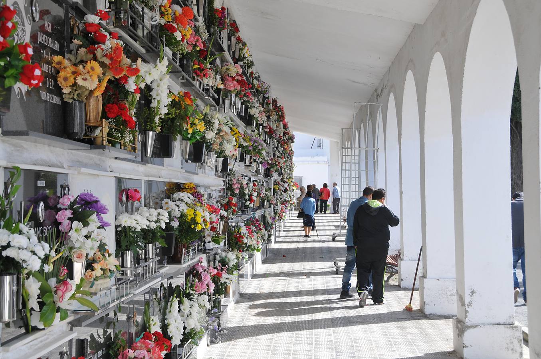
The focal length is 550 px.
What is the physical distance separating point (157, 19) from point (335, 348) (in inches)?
145

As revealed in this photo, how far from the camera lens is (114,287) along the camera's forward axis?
2.99 meters

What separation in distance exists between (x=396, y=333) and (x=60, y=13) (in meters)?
4.97

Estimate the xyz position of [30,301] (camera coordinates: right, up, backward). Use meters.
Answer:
(-0.91, -0.46, -2.10)

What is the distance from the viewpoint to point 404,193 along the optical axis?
8.98 m

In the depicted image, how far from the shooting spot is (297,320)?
22.7ft

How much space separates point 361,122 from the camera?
55.3ft

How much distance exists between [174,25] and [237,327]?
12.2 feet

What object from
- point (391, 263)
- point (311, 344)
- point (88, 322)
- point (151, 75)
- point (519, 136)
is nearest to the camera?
point (88, 322)

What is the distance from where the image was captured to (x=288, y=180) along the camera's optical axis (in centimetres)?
1983

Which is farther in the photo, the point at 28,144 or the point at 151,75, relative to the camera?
the point at 151,75

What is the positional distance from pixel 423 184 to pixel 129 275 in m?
4.87

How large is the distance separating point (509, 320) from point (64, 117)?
4.50 m

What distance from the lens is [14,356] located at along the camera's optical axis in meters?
2.08

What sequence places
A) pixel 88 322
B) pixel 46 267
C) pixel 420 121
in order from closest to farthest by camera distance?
pixel 46 267 → pixel 88 322 → pixel 420 121

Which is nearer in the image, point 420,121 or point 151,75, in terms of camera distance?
point 151,75

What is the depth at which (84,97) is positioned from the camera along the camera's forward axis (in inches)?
106

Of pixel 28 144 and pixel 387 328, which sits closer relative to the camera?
pixel 28 144

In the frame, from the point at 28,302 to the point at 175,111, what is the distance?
7.95ft

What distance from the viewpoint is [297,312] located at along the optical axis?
24.0 ft

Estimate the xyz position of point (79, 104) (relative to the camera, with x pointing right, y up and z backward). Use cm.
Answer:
(-91, 36, -263)

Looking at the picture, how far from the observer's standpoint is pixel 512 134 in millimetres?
15422

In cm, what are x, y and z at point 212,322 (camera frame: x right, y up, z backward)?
(-61, -152, -586)
